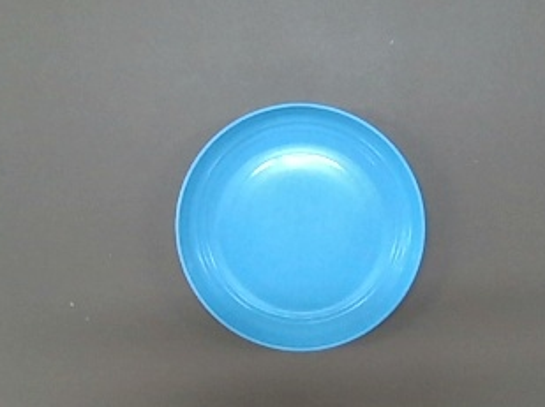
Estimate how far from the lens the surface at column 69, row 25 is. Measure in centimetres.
57.1 cm

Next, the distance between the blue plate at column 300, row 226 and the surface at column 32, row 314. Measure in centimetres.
24.4 cm

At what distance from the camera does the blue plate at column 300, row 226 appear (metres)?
0.561 m

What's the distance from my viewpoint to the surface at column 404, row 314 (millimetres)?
566 mm

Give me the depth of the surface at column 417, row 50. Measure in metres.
0.553 m

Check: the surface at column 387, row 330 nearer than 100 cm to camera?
yes

